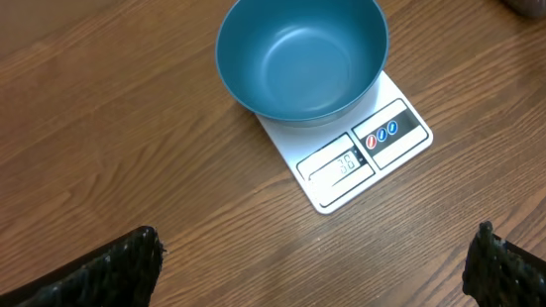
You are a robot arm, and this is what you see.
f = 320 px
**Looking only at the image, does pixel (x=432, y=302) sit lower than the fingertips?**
Yes

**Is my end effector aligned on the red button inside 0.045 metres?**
No

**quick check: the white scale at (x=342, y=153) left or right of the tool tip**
right

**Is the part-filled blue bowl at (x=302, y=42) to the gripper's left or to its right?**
left

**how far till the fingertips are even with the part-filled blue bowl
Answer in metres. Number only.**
0.315

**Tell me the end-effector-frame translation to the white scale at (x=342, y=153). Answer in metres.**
0.026 to the right / 0.103 down / 0.232 forward

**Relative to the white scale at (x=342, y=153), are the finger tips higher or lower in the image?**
Lower

